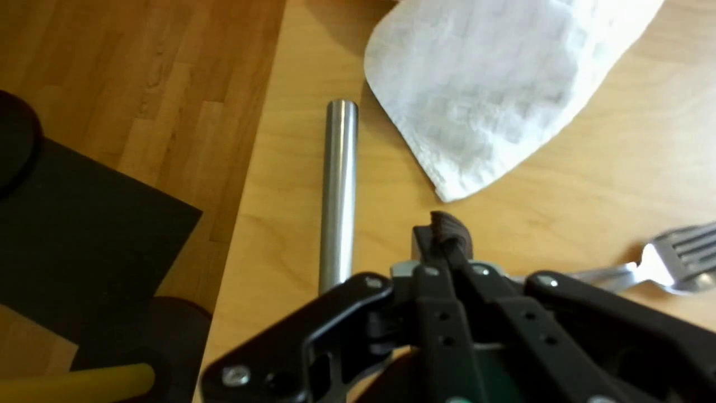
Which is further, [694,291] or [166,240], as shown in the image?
[166,240]

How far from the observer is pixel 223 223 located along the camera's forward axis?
40.63 inches

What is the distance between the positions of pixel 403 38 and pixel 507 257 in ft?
0.506

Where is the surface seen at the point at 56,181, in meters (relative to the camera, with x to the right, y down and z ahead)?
(-0.781, -0.056, 1.058)

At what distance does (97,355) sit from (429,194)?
3.104 ft

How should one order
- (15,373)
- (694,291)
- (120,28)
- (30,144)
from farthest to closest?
(120,28) → (30,144) → (15,373) → (694,291)

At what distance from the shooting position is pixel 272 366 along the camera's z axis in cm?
8.8

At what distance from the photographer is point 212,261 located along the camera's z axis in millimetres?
1006

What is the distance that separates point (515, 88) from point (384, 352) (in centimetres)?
21.1

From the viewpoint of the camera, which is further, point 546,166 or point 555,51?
point 546,166

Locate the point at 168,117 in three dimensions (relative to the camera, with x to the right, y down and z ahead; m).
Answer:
(-0.523, -0.234, 1.122)

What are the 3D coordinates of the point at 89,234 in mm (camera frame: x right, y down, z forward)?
(-668, 76, 1015)

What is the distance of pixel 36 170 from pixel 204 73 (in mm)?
499

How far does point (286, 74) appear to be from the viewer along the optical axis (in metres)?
0.302

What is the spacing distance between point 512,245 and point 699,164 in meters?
0.150

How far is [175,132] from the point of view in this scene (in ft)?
3.634

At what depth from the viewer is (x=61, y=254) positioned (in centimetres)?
99.9

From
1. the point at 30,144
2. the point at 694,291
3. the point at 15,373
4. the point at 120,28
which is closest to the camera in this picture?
the point at 694,291

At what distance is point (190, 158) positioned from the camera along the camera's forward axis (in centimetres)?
108.4

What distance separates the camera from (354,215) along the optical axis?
26.0cm

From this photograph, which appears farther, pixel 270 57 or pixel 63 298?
pixel 270 57

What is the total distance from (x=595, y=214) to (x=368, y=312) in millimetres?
225

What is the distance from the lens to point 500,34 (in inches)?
9.84
